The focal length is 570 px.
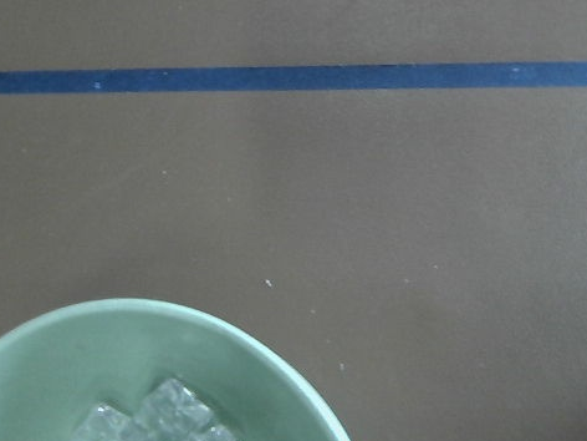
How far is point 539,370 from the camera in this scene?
0.625 ft

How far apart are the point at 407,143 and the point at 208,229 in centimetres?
8.2

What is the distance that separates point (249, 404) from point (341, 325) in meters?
0.042

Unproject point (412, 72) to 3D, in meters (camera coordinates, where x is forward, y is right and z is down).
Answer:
(0.222, 0.046, -0.057)

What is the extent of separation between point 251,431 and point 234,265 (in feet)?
0.193

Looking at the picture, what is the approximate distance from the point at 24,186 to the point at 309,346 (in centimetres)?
13.0

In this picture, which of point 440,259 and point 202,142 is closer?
point 440,259

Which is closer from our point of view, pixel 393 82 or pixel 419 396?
pixel 419 396

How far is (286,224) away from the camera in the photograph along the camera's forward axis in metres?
0.216

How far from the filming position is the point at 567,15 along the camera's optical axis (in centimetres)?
21.8

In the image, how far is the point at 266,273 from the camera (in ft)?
0.697

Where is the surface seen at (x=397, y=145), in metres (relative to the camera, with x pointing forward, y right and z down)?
(0.216, 0.039, -0.028)

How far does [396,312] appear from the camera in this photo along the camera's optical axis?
0.202 meters

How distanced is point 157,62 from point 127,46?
0.015 m

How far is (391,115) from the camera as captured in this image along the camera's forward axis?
220mm

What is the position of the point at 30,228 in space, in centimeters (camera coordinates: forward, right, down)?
(23.0, -10.2, 0.3)

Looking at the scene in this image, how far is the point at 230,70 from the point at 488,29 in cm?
10.2

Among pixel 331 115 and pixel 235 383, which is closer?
pixel 235 383

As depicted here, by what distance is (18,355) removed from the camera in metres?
0.192

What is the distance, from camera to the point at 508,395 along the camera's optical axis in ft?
0.624

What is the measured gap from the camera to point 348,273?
20.8cm
